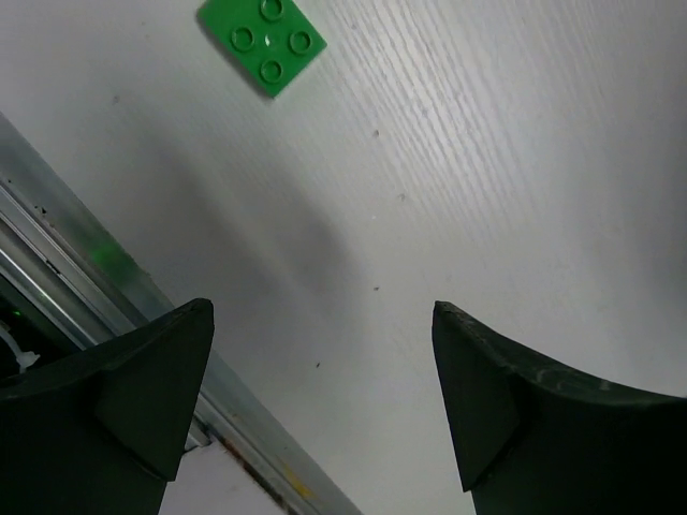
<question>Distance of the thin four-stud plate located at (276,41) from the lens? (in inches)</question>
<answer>6.6 inches.</answer>
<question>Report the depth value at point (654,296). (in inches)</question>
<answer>9.8 inches.</answer>
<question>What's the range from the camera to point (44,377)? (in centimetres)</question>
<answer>8.1 centimetres.</answer>
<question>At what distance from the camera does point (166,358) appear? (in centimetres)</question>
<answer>11.2 centimetres.</answer>
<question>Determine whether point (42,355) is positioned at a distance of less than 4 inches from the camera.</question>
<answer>Nope.</answer>
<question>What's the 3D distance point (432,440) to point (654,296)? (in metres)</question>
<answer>0.162 metres.</answer>
